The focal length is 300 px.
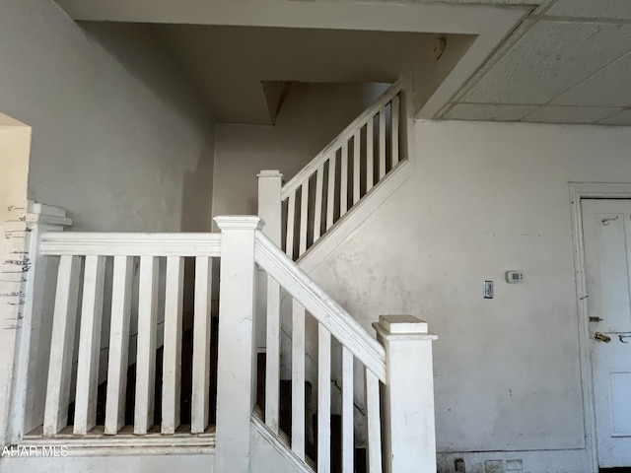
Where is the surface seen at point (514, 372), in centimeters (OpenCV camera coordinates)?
(144, 99, 221)

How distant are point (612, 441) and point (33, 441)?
136 inches

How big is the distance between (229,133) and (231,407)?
3102mm

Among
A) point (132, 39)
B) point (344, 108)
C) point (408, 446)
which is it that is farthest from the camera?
point (344, 108)

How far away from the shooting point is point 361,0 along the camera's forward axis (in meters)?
1.24

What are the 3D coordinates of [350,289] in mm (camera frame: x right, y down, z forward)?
(257, 387, 2227)

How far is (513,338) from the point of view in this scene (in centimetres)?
223

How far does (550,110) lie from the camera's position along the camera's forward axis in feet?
7.12

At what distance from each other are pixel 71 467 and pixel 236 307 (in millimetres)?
813

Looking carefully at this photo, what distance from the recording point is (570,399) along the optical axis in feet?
7.23

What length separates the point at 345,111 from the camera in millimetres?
3551

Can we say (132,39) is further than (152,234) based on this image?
Yes

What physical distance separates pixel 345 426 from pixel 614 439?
7.88ft

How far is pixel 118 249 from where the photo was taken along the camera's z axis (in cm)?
121

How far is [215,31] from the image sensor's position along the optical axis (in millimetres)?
2074

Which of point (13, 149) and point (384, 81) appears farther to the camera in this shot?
point (384, 81)

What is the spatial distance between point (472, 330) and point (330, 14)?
7.15 feet

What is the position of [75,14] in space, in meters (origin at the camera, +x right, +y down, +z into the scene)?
(-1.06, -0.98, 1.34)

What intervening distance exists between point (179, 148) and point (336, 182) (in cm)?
136

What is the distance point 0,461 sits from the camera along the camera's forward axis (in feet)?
3.55

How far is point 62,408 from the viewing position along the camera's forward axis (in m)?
1.18

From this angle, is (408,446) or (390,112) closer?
(408,446)

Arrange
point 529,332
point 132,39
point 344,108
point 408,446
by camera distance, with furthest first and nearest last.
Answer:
1. point 344,108
2. point 529,332
3. point 132,39
4. point 408,446
